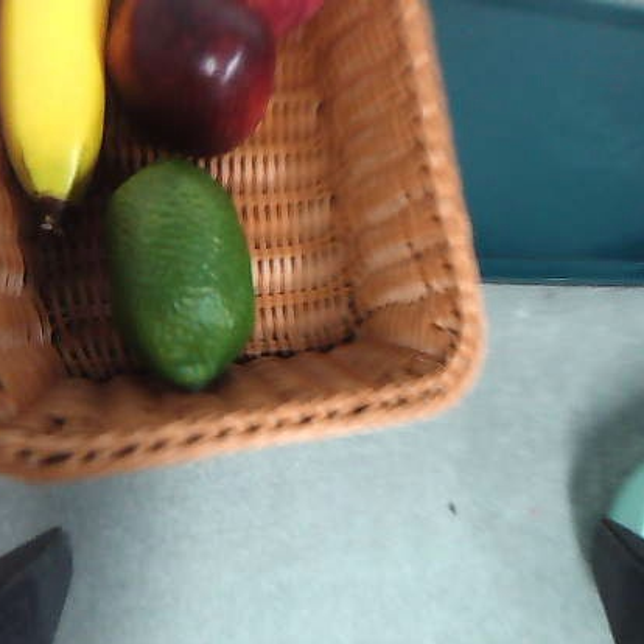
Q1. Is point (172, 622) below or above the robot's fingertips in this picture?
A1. Point (172, 622) appears below the robot's fingertips in the picture.

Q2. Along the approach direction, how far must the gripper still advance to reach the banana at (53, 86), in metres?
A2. Looks like 0.174 metres.

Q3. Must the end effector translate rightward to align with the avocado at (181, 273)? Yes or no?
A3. No.

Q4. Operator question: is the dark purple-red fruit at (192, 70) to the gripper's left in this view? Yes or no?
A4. Yes.

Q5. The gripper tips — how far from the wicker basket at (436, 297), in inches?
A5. Around 7.0 inches, I'd say.

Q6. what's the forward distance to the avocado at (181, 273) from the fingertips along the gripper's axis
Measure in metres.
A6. About 0.140 metres, forward only.

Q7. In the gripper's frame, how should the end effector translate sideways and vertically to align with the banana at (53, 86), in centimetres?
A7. Move the gripper 10.3 centimetres to the left and 7.9 centimetres up.

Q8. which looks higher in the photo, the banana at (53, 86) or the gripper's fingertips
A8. In the photo, the banana at (53, 86) appears higher than the gripper's fingertips.

